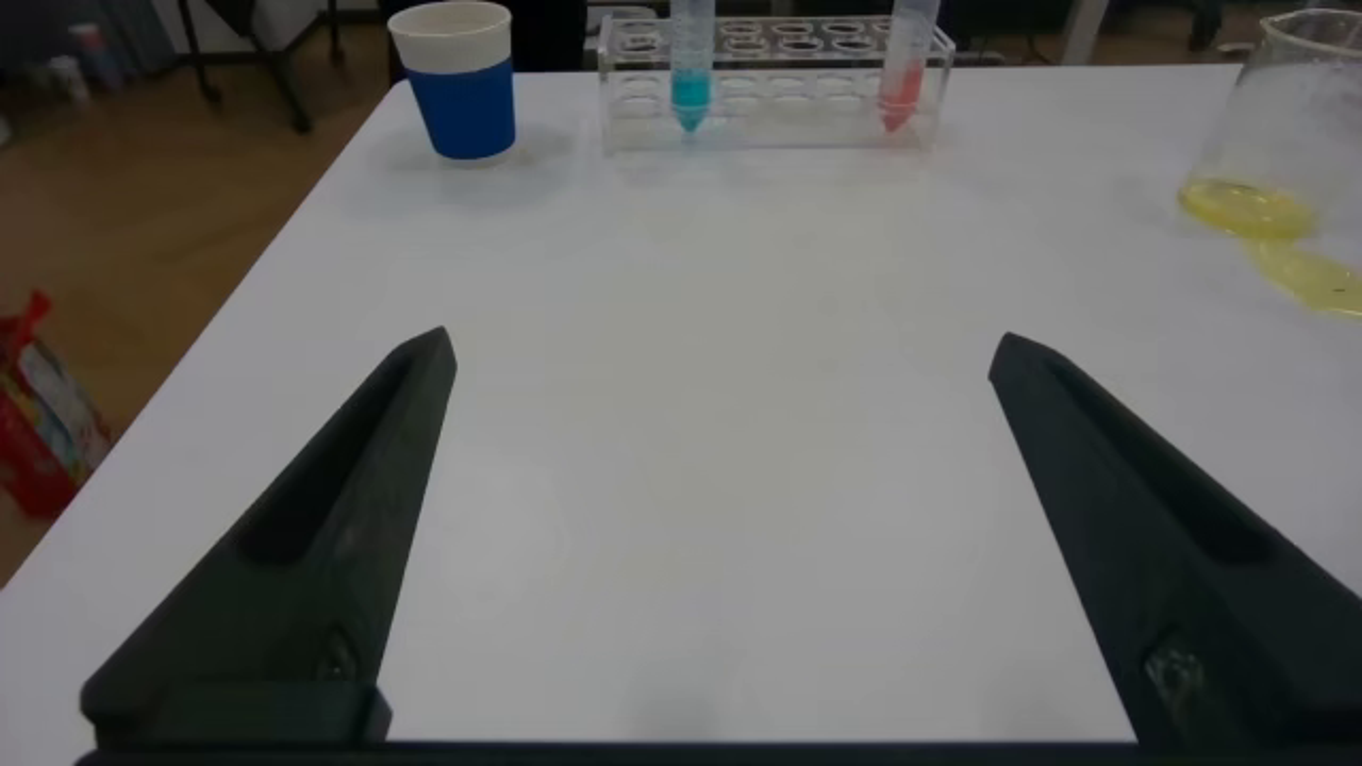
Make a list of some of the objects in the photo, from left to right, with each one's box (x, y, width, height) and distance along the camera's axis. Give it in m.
- blue and white cup: [387, 0, 128, 164], 0.420 m
- clear plastic tube rack: [598, 17, 358, 136], 0.584 m
- plastic centrifuge tube: [670, 0, 45, 132], 0.454 m
- plastic centrifuge tube: [879, 0, 62, 132], 0.450 m
- clear glass beaker: [1179, 9, 183, 231], 0.374 m

